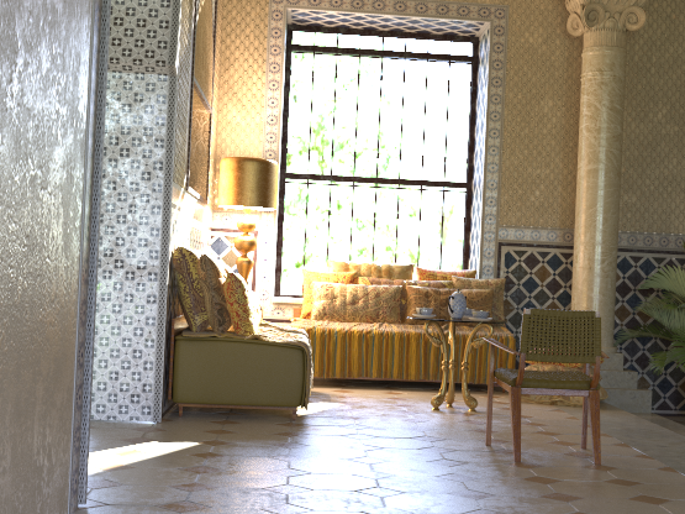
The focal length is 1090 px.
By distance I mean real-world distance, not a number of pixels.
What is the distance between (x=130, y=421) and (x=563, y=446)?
383 cm

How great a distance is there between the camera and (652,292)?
15070 mm

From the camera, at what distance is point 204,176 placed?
13.7 meters

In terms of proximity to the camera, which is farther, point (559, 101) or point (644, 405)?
point (559, 101)

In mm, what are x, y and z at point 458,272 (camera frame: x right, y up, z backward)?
(1586, -212, -14852)

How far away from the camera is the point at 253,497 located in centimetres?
679

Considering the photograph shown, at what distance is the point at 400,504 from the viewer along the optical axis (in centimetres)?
673

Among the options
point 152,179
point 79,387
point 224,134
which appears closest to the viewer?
point 79,387

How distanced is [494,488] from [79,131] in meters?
3.60

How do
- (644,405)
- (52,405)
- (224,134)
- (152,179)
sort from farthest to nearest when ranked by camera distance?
1. (224,134)
2. (644,405)
3. (152,179)
4. (52,405)

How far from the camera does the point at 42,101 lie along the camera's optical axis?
507cm

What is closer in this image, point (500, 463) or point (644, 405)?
point (500, 463)

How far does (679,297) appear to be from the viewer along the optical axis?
46.9ft

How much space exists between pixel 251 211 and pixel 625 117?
5.35 metres

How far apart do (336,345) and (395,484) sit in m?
6.23

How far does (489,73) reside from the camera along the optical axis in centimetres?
1501

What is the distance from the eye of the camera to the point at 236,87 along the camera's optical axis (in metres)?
14.9

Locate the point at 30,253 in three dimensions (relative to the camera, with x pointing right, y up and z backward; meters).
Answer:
(-1.39, 0.01, -4.96)

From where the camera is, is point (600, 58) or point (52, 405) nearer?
point (52, 405)

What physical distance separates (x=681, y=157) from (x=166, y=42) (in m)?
8.29

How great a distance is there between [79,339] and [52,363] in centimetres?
63

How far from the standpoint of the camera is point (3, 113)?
4421 millimetres

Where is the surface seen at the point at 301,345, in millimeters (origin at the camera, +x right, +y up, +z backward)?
(-377, -825, -10233)
